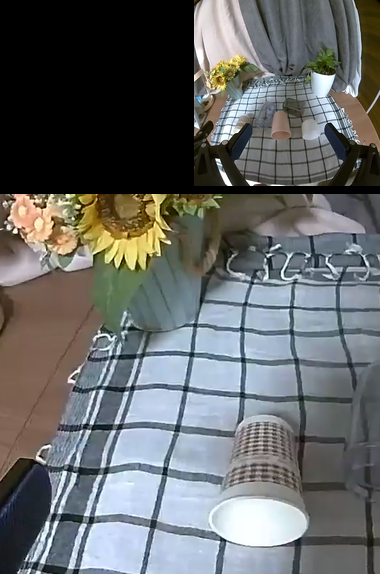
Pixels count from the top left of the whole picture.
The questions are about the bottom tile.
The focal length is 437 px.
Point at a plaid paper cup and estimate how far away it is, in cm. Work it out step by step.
Location: (263, 480)
Opposite edges: (226, 470), (303, 495)
Apparent span = sqrt((303 - 226)^2 + (495 - 470)^2) = 81 px
True span: about 6.0 cm
Distance from the camera = focal length * true span / apparent span = 437 * 6.0 / 81 = 32.4 cm
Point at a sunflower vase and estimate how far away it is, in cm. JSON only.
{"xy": [163, 274], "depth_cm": 47.7}
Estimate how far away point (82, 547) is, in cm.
32.8
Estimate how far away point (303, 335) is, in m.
0.518
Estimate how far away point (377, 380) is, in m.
0.369
